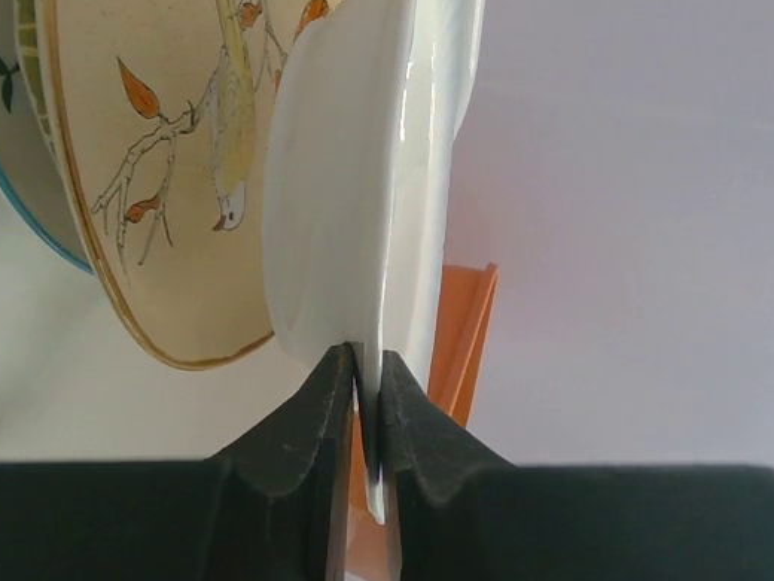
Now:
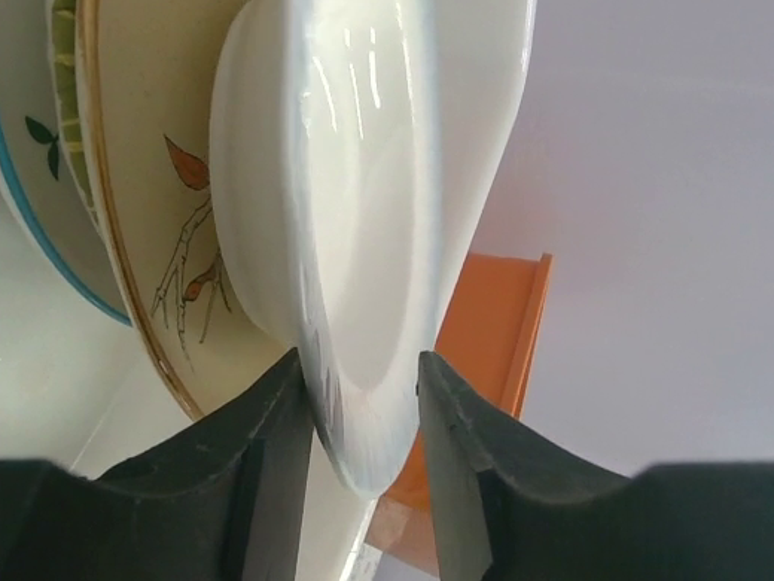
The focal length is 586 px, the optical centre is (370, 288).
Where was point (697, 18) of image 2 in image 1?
[630, 47]
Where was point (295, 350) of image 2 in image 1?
on the gripper
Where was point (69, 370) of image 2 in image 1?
[13, 319]
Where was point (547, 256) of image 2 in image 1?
[492, 266]
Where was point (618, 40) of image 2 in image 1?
[561, 63]
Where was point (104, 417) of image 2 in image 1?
[45, 374]
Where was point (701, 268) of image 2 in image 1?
[634, 287]
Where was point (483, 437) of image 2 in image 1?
on the gripper
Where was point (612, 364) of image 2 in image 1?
[551, 381]
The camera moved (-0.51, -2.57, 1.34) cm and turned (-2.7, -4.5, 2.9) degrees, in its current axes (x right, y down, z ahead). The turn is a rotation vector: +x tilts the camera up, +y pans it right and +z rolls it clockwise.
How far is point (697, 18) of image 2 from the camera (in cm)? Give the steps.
In image 1: (630, 47)
Lens distortion: small
With the camera's turn undone = (630, 47) rotated by (2.7, 4.5, -2.9) degrees = (679, -11)
Disparity in y = -11 − 18 = -29 px
Pixels from centre = -11 − 288 = -299 px
Depth = (focal length × move down − pixels from centre × move ahead) / disparity = (586 × (-2.57) − (-299) × 1.34) / (-29) = (-1506.02 − (-400.66)) / (-29) = -1105.36 / (-29) = 38.1 cm
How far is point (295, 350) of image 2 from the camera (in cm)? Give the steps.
In image 1: it moves with the camera, so can't triangulate
Depth by eye ≈ 13.7 cm
